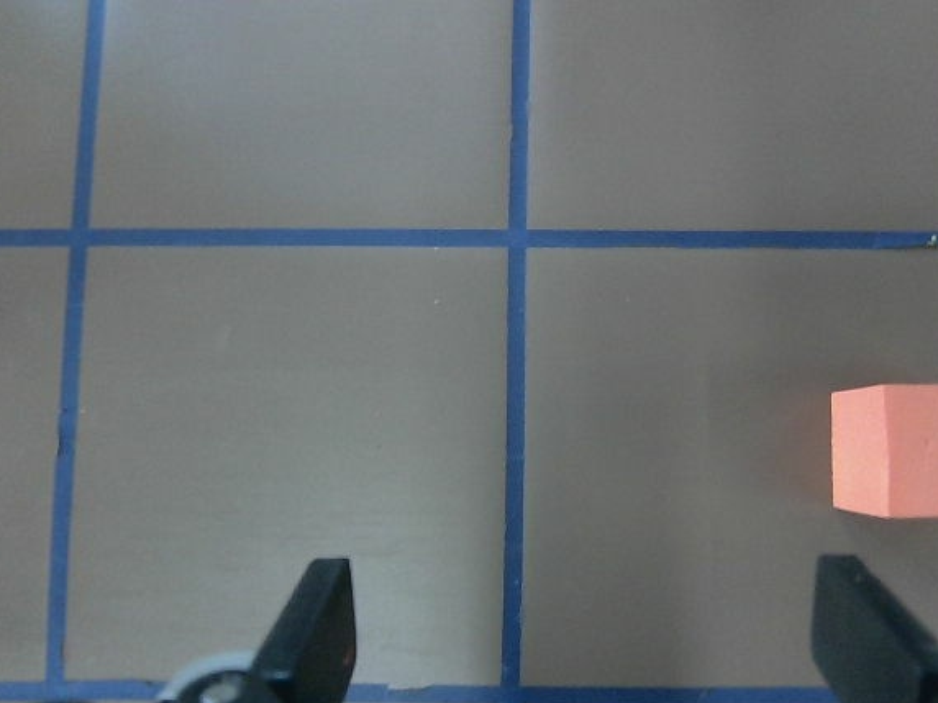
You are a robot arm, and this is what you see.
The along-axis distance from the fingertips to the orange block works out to 0.185 metres.
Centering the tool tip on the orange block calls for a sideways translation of 0.158 metres to the right.
